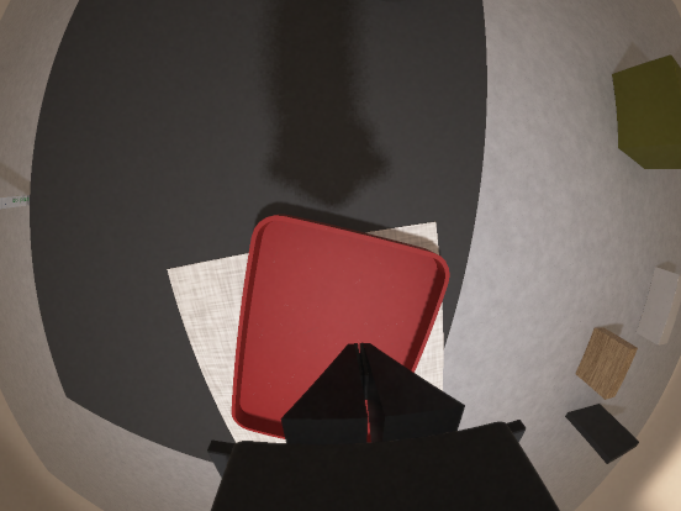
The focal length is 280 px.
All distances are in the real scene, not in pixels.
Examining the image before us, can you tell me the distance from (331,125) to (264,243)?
0.510 ft

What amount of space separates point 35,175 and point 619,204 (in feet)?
7.81

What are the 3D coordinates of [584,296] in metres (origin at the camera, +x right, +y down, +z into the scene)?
(1.388, 0.221, 1.142)

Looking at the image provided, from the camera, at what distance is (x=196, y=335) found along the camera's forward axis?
1.102 ft

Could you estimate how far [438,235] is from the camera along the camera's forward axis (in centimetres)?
31.6

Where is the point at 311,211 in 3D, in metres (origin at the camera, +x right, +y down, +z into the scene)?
(-0.032, -0.049, 0.309)

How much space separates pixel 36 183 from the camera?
0.28 m

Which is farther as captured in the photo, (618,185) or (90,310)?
(618,185)

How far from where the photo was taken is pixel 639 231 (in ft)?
3.53

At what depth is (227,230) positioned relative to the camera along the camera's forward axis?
311 millimetres

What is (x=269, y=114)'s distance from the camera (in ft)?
0.94

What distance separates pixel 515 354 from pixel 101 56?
1.81 m

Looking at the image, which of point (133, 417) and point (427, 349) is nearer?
point (427, 349)

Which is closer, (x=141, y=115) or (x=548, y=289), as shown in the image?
(x=141, y=115)

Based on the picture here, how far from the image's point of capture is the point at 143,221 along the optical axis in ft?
1.00

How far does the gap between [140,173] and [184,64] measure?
6.24 inches

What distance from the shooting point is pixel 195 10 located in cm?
24.8

